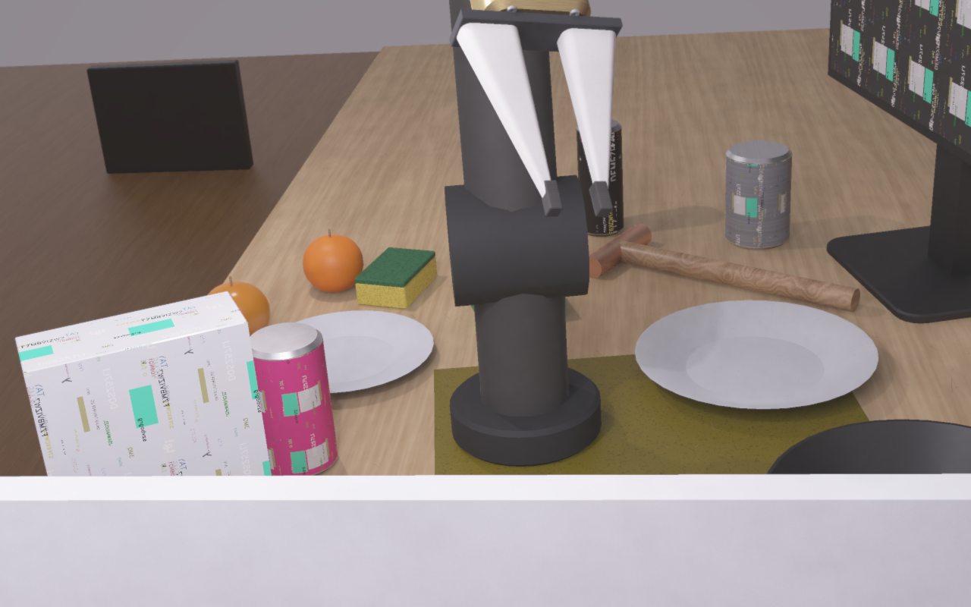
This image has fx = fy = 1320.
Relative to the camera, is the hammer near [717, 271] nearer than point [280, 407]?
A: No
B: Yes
A
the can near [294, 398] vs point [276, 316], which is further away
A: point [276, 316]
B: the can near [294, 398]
A
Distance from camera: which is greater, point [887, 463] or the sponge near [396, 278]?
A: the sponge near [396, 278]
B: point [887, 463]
A
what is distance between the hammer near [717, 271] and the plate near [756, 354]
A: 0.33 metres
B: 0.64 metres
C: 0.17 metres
C
